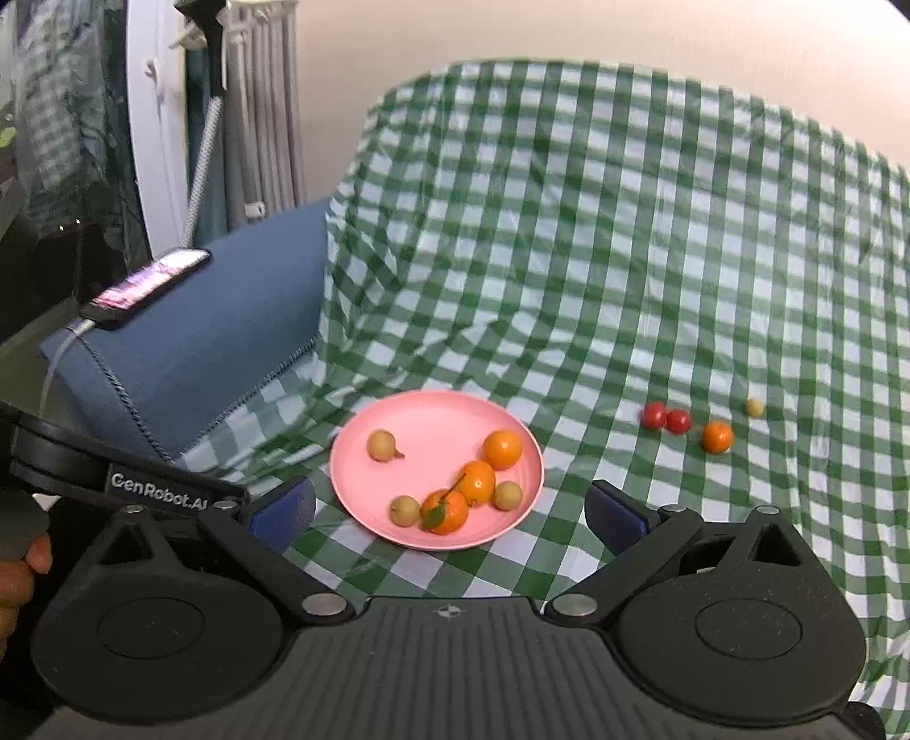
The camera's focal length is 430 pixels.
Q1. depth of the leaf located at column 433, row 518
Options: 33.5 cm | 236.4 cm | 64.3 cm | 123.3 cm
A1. 33.5 cm

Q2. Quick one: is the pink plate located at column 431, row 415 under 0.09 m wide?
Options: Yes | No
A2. No

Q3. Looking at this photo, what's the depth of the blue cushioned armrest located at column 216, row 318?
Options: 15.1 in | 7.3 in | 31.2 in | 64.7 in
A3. 15.1 in

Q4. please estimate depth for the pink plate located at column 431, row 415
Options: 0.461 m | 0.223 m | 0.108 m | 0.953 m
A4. 0.461 m

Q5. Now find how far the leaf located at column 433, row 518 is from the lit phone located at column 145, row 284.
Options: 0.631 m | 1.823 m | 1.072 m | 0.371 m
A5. 0.371 m

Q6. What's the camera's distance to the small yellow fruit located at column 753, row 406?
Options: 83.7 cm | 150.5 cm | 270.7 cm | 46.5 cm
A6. 46.5 cm

